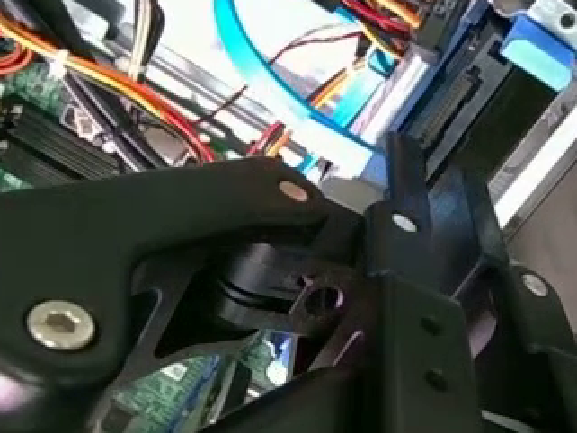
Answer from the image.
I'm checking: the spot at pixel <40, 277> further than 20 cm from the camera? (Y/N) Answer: N
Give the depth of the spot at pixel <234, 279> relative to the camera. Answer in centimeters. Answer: 10.9 cm
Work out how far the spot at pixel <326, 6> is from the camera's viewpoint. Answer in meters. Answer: 0.171 m
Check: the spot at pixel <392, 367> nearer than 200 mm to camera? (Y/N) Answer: Y
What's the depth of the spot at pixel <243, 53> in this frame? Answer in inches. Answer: 6.7 in
